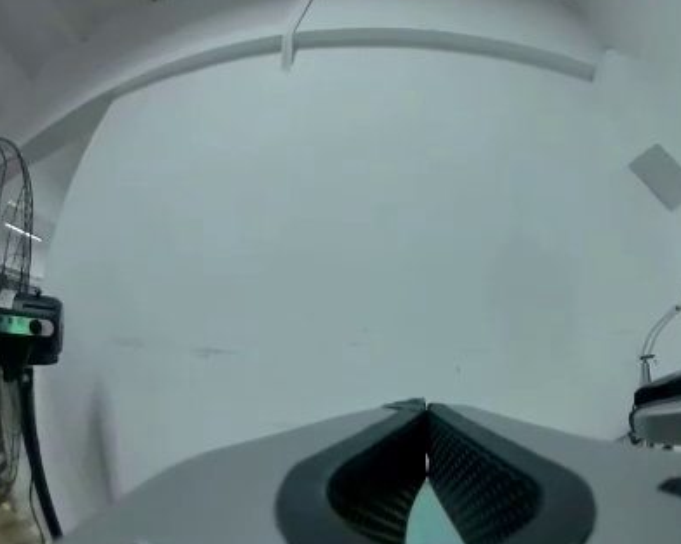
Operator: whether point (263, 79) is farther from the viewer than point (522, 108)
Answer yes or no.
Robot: Yes
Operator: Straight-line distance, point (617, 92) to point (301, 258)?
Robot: 1373 mm
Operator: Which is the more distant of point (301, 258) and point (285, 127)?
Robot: Point (285, 127)
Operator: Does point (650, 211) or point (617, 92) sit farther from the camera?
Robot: Point (617, 92)
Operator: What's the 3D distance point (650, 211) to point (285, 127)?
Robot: 1176 mm
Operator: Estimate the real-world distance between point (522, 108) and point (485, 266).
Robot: 581 mm
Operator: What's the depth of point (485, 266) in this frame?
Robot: 523 mm
